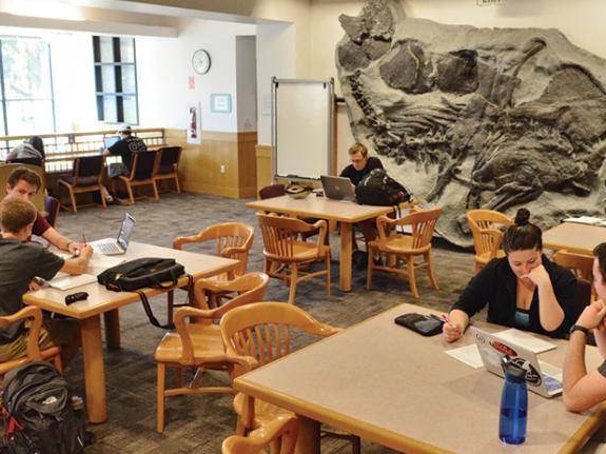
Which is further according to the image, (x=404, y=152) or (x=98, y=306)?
(x=404, y=152)

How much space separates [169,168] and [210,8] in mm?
3830

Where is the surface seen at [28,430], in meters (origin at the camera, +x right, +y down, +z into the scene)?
(-1.13, 0.84, 2.99)

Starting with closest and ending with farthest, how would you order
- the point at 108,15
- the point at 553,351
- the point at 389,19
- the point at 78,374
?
1. the point at 553,351
2. the point at 78,374
3. the point at 389,19
4. the point at 108,15

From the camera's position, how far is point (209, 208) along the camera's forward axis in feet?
32.8

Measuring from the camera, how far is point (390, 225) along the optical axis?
583 cm

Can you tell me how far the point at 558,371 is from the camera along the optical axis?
2326 millimetres

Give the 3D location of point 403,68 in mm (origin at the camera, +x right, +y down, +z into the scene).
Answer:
(1086, -1714, 7458)

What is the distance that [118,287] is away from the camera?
11.5ft

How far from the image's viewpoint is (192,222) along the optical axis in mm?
8910

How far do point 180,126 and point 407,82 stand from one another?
17.0 feet

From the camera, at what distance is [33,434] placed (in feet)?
9.80

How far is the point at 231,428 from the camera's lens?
3526 mm

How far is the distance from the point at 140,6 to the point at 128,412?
5026mm

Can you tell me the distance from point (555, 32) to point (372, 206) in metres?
2.61

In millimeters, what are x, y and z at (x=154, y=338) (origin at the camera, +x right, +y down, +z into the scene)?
(-1004, 760, 4823)

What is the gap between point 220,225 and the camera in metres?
4.73

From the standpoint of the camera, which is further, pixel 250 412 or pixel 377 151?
pixel 377 151

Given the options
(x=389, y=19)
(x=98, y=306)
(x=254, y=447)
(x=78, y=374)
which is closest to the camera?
(x=254, y=447)

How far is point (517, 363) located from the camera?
2.14m

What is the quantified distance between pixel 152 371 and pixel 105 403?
23.8 inches

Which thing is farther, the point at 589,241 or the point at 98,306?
the point at 589,241

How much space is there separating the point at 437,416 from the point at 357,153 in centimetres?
468
